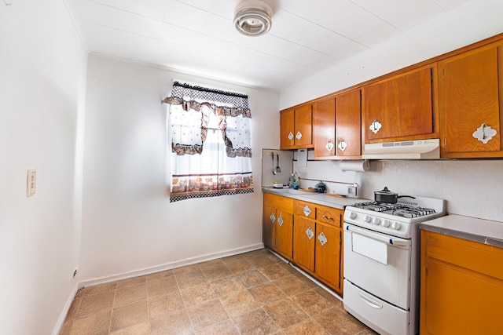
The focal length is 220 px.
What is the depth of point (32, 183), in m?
1.178
